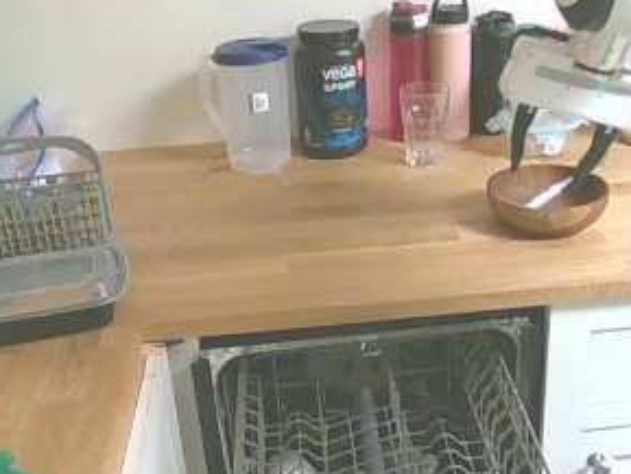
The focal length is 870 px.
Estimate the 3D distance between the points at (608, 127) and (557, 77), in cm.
10.0
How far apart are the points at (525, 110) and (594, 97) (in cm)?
8.7
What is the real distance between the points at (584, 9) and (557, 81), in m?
0.177
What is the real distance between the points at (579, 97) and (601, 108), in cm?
3.3
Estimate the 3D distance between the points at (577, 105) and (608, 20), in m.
0.188
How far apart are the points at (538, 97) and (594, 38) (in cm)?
10.0
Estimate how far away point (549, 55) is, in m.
1.072
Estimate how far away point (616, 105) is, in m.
1.100
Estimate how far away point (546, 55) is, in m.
1.072
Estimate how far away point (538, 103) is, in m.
1.099
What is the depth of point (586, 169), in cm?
114.4
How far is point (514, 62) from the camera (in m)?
1.084
